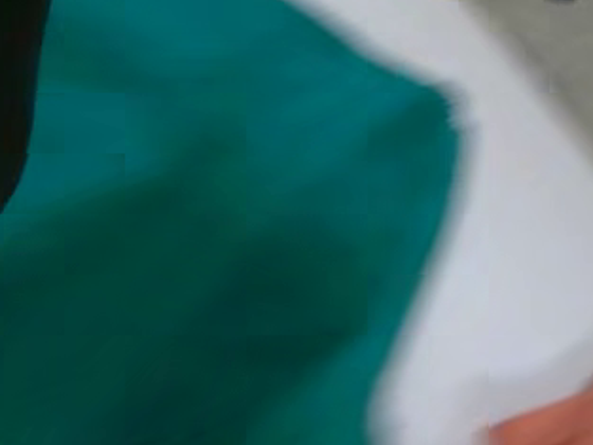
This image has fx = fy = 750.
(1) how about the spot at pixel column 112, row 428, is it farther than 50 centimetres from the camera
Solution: No.
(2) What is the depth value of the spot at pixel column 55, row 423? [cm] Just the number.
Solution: 19.3
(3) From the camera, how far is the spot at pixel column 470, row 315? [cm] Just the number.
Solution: 34.5
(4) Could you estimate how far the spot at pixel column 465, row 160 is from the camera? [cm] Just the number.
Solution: 43.2
